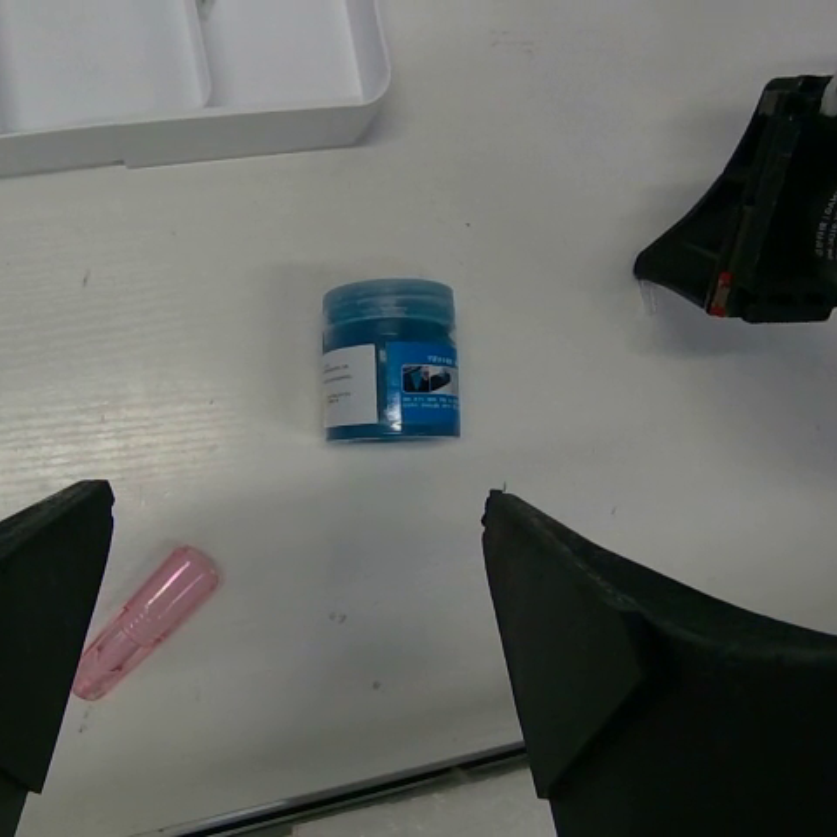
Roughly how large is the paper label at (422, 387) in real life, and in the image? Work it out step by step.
True size ≈ 3.6 cm
Edges: (421, 425), (424, 343)
Size in the image = sqrt((424 - 421)^2 + (425 - 343)^2) = 82 px
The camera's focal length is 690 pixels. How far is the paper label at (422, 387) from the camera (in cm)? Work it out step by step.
Distance from the camera = focal length * true size / size in the image = 690 * 3.6 / 82 = 30.3 cm
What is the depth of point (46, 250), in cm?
33.9
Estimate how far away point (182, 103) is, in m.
0.352
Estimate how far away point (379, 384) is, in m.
0.300
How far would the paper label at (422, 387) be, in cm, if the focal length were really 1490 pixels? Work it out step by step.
Distance from the camera = focal length * true size / size in the image = 1490 * 3.6 / 82 = 65.4 cm
